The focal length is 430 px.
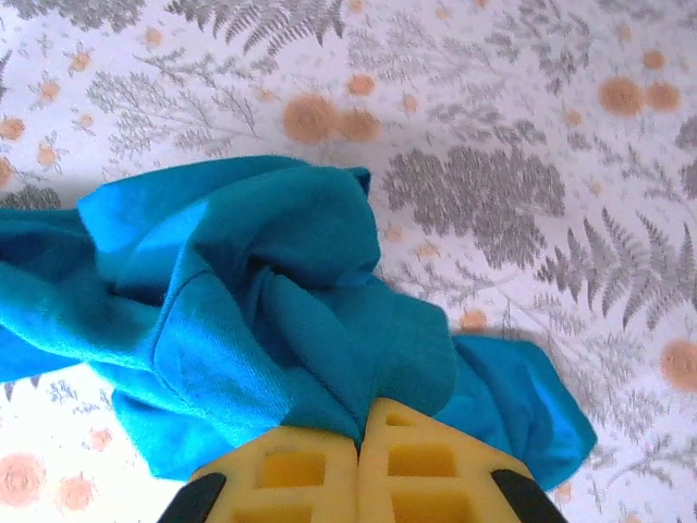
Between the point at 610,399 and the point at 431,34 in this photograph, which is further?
the point at 431,34

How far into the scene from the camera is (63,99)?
0.346m

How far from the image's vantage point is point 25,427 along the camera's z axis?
29.6 centimetres

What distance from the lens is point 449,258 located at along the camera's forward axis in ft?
1.118

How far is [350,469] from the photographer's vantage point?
0.210 ft

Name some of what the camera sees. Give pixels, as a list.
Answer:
- t-shirt (261,293)

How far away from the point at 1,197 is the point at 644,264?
20.45 inches

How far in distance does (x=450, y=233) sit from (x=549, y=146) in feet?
0.399

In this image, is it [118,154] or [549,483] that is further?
[118,154]

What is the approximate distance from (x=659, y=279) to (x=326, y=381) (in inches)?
14.58

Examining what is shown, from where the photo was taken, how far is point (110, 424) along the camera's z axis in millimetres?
300

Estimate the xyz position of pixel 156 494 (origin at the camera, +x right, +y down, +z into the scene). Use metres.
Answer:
(-0.136, 0.162, 0.293)

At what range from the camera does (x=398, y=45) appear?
37.7cm

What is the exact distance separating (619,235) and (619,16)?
217 mm

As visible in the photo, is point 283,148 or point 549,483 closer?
point 549,483

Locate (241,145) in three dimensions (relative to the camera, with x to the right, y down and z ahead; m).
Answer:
(-0.091, -0.095, 0.349)

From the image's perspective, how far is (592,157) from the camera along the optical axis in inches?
14.46

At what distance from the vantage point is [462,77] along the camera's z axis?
37.4 centimetres
